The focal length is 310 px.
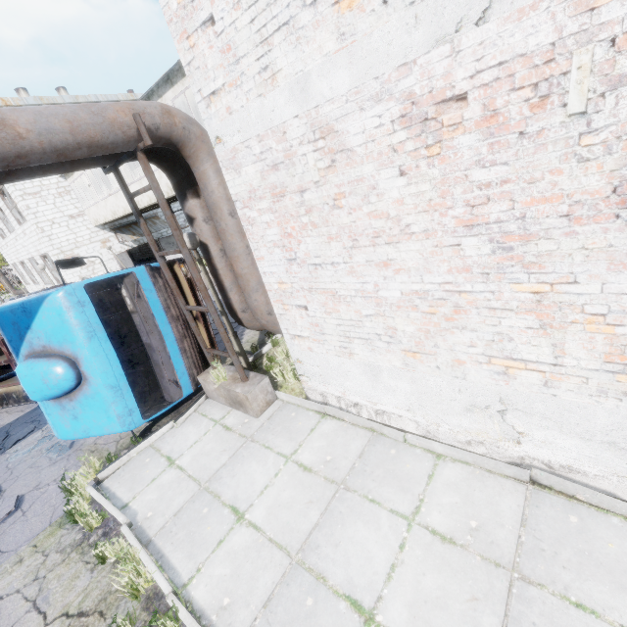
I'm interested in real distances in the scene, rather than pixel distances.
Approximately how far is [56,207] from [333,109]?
21444 mm

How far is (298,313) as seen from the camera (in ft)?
16.2

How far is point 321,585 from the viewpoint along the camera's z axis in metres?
3.31

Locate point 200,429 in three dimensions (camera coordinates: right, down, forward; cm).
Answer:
(-223, 229, 617)

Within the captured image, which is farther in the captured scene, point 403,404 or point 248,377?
point 248,377

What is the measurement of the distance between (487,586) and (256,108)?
5.41 m

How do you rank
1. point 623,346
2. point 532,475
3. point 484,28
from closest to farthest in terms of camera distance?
point 484,28, point 623,346, point 532,475

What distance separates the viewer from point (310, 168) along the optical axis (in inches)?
139

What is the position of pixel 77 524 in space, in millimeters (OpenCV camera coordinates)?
(-3711, 3325, 4938)

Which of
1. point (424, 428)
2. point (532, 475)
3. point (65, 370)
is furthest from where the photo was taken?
point (65, 370)

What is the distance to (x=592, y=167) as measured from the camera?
7.15ft

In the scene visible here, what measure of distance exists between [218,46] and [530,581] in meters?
6.23

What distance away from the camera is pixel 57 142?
3641 millimetres

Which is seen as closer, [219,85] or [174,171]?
[219,85]

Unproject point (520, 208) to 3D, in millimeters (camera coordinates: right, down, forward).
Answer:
(1679, -854, 2541)

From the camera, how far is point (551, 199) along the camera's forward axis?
2.40m

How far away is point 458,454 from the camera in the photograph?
4062 mm

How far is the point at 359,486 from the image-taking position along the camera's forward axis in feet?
13.7

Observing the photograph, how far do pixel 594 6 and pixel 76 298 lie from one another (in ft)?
22.2

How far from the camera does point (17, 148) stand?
11.1ft

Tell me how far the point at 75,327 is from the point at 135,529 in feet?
10.8

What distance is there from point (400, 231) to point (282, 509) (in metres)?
3.83
